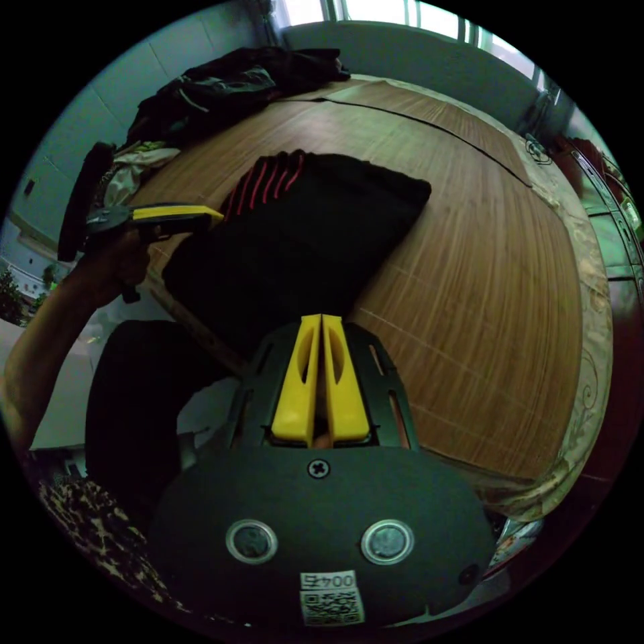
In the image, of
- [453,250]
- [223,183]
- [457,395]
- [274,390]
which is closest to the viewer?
[274,390]

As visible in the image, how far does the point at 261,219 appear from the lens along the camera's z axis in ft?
0.63

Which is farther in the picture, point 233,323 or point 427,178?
point 427,178

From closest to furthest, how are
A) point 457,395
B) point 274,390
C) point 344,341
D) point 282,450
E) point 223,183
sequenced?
point 282,450
point 274,390
point 344,341
point 457,395
point 223,183

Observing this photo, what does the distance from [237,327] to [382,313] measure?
0.470 ft

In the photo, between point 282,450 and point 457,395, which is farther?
point 457,395

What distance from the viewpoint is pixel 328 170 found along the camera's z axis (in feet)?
0.68

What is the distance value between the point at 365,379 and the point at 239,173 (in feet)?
1.27

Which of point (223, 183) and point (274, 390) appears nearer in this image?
point (274, 390)

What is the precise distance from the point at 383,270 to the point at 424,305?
59 millimetres

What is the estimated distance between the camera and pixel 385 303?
18.4cm

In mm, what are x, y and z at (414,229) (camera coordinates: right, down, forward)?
(116, -123, 200)

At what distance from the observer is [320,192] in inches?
7.89

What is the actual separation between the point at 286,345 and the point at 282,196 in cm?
21.0

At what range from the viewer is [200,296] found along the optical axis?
0.592 feet

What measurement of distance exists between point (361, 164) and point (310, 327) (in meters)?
0.26

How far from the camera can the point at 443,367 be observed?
6.61 inches

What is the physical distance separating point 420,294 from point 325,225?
12.7 centimetres

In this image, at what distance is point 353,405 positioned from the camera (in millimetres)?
68

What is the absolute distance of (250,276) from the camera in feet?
0.58

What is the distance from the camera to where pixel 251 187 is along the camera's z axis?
0.21 metres

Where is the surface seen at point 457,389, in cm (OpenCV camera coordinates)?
(14.3, 6.5, 16.2)

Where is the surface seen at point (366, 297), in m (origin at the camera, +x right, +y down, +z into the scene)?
(0.045, -0.031, 0.186)
